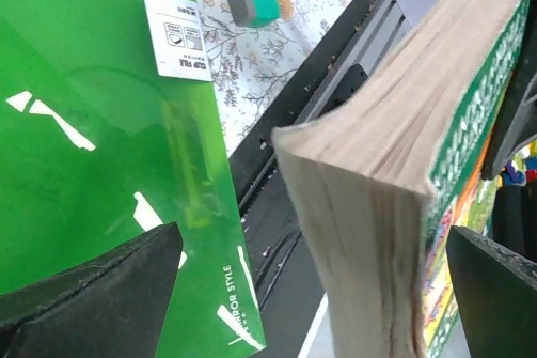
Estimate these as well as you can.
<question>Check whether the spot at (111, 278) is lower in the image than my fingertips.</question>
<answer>Yes</answer>
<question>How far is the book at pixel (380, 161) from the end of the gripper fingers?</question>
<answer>0.050 m</answer>
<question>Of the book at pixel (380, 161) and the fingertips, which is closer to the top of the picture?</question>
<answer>The book at pixel (380, 161)</answer>
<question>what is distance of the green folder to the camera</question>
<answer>0.274 m</answer>
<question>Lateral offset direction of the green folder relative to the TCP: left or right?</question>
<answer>Left</answer>
